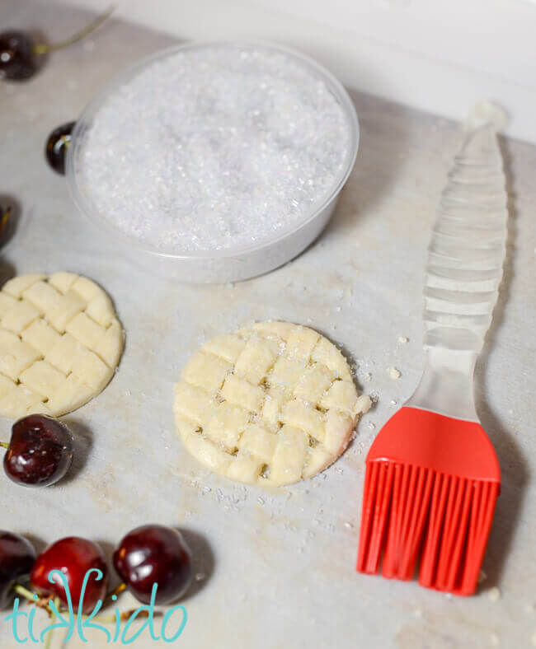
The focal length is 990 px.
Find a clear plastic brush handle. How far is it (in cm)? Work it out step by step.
Position in the image: (464, 267)
Edges: (442, 413), (489, 104)
Size in the image = sqrt((489 - 442)^2 + (413 - 104)^2) = 313 px
True size ≈ 10.7 cm
Depth = focal length * true size / size in the image = 990 * 10.7 / 313 = 33.8 cm
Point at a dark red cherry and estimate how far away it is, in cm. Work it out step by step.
Position in the image: (154, 563)
Edges: (129, 532), (181, 595)
Size in the image = sqrt((181 - 129)^2 + (595 - 532)^2) = 82 px
True size ≈ 2.4 cm
Depth = focal length * true size / size in the image = 990 * 2.4 / 82 = 29.0 cm
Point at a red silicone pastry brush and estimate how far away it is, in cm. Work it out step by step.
Position in the image: (439, 414)
Edges: (420, 582), (489, 105)
Size in the image = sqrt((489 - 420)^2 + (582 - 105)^2) = 482 px
True size ≈ 15.0 cm
Depth = focal length * true size / size in the image = 990 * 15.0 / 482 = 30.8 cm
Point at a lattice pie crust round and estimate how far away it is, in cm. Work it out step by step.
Position in the image: (268, 404)
Edges: (176, 411), (367, 396)
Size in the image = sqrt((367 - 176)^2 + (411 - 396)^2) = 192 px
True size ≈ 6.2 cm
Depth = focal length * true size / size in the image = 990 * 6.2 / 192 = 32.0 cm
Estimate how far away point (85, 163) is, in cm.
35.5
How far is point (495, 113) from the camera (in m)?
0.379
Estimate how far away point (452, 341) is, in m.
0.326
